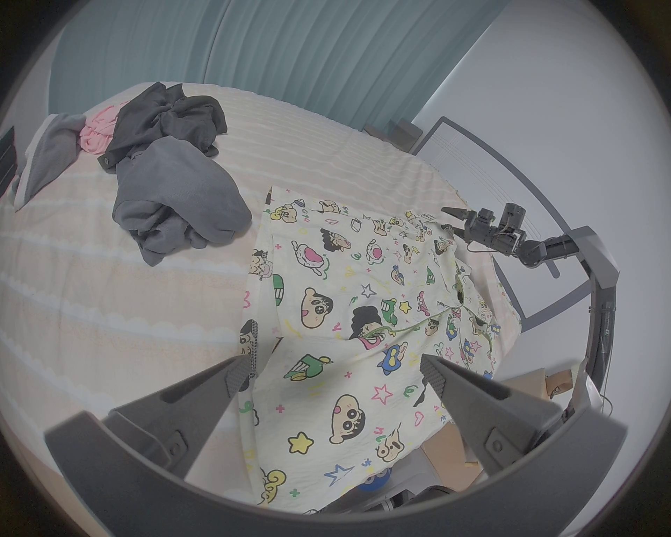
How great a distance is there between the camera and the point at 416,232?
16.89 inches

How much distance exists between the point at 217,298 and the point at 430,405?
309 millimetres

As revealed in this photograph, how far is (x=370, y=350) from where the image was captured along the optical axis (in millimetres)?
205

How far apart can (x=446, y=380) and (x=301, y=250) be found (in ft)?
0.686

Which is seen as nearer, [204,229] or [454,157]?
[204,229]

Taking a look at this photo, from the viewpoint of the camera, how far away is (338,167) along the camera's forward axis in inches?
19.12

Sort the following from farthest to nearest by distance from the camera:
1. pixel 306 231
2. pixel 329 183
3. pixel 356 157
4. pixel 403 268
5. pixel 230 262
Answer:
pixel 356 157 > pixel 329 183 > pixel 403 268 > pixel 306 231 > pixel 230 262

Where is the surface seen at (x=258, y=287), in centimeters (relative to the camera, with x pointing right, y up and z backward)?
(-8.6, -2.1, -19.5)

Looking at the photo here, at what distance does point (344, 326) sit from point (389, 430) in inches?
5.39

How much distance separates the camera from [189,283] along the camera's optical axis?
0.529 feet

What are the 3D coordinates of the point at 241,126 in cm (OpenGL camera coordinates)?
(-27.3, 42.1, -40.9)

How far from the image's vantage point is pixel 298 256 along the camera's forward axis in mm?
231

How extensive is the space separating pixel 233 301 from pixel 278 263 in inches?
2.71

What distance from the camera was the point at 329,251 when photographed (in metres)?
0.262

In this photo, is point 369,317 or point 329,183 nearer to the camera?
point 369,317

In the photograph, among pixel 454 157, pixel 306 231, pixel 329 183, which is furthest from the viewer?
pixel 454 157

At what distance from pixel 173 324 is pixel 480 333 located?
53.3cm

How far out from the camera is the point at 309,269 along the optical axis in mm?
230

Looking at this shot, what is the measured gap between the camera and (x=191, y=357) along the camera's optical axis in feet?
0.419

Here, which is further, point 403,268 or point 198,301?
point 403,268

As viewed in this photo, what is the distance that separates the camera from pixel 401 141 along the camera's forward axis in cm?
131.7

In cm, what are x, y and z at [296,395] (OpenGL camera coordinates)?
(-3.6, -11.9, -14.7)

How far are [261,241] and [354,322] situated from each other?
15.5cm
